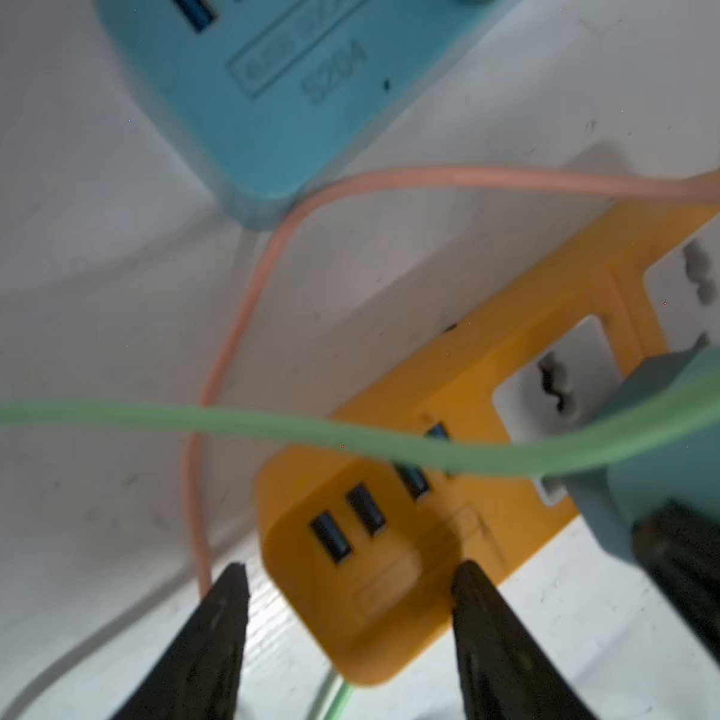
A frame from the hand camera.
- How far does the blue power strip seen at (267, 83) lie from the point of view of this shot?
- 73 millimetres.
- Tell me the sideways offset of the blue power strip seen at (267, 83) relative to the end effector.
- Left by 15 millimetres.
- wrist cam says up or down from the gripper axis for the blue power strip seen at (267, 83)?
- Up.
